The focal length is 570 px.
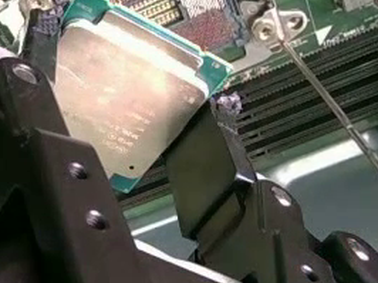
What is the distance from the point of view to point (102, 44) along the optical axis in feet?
0.455

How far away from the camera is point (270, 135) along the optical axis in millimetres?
249

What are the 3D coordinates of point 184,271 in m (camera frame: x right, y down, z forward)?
(-0.001, 0.021, 0.095)

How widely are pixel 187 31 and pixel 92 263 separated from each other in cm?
15.0

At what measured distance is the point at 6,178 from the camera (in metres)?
0.095

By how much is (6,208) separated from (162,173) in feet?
0.510

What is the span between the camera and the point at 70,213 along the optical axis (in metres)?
0.079

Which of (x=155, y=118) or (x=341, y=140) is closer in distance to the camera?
(x=155, y=118)

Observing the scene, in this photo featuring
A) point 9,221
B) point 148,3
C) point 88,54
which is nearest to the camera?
point 9,221

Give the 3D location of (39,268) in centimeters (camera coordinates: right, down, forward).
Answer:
(-2.1, 1.7, 7.6)

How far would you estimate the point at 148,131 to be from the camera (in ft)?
0.509

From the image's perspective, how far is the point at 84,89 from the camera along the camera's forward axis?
144mm

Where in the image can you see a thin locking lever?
(328,100)

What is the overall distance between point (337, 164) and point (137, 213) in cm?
8.9

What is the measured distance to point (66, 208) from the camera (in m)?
0.080

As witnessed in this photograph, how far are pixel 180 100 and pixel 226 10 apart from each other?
72mm

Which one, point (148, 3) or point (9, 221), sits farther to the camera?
point (148, 3)

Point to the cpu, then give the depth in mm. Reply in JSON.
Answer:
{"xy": [129, 92], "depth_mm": 147}

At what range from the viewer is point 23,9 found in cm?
19.1
